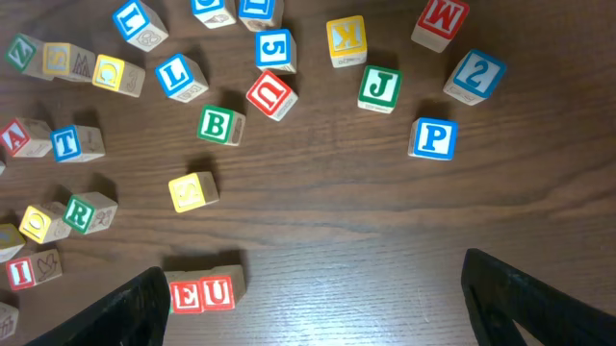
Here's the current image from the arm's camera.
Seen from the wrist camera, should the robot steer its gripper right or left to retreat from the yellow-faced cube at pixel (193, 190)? right
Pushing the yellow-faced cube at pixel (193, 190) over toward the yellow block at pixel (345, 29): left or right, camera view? right
